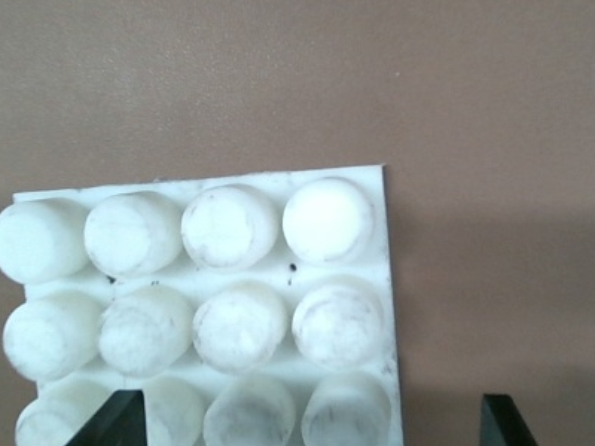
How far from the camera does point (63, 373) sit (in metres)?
0.196

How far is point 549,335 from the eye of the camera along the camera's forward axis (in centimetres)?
18.1

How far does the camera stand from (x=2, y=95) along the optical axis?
208mm

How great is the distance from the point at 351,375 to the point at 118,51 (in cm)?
13.3

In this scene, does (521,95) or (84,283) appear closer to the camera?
(521,95)

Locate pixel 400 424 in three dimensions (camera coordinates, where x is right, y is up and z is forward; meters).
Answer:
(0.035, -0.067, 0.192)

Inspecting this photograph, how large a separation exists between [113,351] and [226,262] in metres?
0.047

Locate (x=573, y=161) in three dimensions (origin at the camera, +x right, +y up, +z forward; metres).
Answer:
(0.087, 0.019, 0.173)

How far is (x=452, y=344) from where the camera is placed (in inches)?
7.40

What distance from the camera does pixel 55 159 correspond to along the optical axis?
0.208m

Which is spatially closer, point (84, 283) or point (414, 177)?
point (414, 177)

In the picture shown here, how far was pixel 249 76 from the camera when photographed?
0.625 ft

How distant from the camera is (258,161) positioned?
7.64 inches

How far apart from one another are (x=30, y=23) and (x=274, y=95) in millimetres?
89

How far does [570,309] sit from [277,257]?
0.317ft

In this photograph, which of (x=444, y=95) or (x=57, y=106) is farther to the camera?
(x=57, y=106)

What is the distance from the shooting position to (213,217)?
0.573ft

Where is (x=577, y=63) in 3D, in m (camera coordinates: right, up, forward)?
(0.087, 0.050, 0.169)

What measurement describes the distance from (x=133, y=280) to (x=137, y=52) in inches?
3.02

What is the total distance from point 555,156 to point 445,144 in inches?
1.37

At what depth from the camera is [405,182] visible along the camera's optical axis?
185 millimetres
